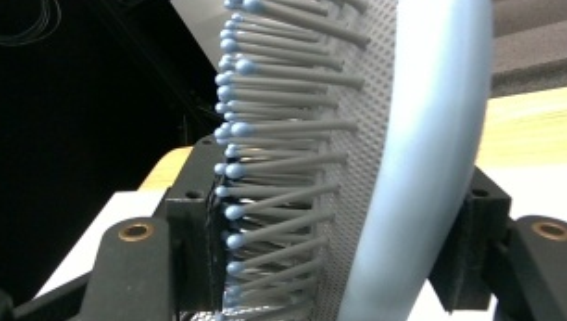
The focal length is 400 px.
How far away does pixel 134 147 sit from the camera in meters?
1.446

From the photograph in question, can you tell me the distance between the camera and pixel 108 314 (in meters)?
0.055

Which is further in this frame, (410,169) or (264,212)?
(264,212)

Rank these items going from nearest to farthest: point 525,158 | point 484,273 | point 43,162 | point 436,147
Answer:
1. point 436,147
2. point 484,273
3. point 525,158
4. point 43,162

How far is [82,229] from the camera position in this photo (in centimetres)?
133.3

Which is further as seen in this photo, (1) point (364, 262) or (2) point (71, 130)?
(2) point (71, 130)

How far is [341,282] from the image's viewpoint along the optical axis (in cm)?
7.7

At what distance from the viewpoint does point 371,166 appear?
68 mm

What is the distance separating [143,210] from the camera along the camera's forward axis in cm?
45.6

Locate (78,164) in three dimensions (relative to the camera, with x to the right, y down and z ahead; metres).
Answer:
(-0.668, 0.011, 1.310)

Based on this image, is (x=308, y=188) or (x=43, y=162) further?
(x=43, y=162)

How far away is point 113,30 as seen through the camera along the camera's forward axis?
4.185 ft

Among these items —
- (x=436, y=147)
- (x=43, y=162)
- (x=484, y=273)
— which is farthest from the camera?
(x=43, y=162)

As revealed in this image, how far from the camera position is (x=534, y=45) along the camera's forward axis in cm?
122.7

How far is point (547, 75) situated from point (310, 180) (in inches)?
50.95

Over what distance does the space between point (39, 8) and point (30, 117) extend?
0.339 m

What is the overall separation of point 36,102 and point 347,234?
138.6cm

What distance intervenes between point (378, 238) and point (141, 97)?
4.910 feet

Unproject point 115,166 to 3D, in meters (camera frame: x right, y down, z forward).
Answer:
(-0.585, 0.018, 1.405)

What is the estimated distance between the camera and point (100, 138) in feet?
4.453

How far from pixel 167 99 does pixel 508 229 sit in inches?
57.34

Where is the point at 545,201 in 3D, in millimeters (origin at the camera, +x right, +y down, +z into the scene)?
(148, 23, 228)
